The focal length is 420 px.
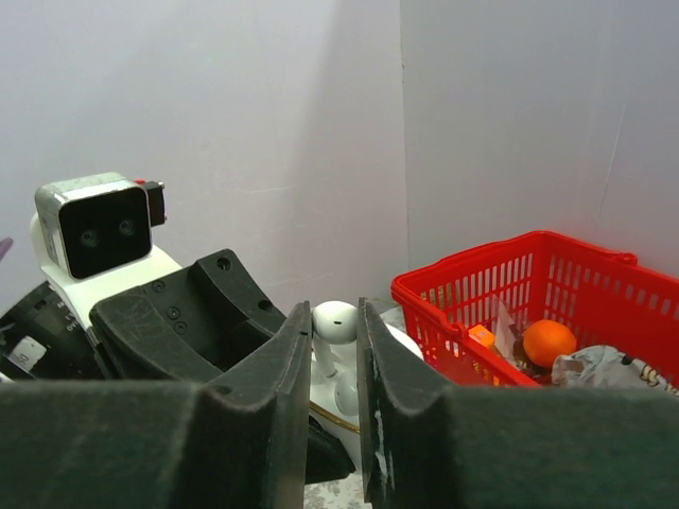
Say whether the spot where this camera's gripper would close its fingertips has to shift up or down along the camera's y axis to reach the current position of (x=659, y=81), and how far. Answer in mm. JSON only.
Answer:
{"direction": "up", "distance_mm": 240}

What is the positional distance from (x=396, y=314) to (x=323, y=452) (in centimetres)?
81.7

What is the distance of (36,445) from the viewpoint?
0.03 metres

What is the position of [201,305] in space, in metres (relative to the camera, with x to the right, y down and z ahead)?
(-0.070, 0.024, 0.210)

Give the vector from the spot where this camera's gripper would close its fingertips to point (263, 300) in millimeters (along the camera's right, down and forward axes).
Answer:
(-37, 2, 59)

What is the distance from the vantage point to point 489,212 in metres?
0.78

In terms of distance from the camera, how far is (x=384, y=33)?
2.605 feet

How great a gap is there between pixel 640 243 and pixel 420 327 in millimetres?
339

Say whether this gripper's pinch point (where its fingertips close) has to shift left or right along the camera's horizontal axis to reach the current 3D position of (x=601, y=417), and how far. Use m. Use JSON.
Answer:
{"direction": "right", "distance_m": 0.022}

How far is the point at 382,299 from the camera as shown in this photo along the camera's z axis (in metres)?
1.02

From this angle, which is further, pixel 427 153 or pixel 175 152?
pixel 427 153

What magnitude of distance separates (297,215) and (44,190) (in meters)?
0.64

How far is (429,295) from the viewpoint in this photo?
24.20 inches

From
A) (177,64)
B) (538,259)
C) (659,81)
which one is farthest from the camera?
(538,259)

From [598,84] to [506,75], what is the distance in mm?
146

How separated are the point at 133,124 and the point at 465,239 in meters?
0.64

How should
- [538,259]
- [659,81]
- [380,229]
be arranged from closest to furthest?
[659,81] → [538,259] → [380,229]

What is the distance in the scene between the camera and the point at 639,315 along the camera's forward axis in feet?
1.88

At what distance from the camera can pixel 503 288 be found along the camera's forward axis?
68.9 centimetres

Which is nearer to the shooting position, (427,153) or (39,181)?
(39,181)

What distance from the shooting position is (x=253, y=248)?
79.3 centimetres

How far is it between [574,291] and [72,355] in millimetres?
678

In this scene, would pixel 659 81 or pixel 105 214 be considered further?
pixel 659 81

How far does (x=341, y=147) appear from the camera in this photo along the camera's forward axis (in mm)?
823

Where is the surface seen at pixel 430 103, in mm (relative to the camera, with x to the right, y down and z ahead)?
(177, -306, 816)

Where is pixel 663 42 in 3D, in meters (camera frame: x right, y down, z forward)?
(0.390, -0.261, 0.498)

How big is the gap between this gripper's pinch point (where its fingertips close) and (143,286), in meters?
0.10
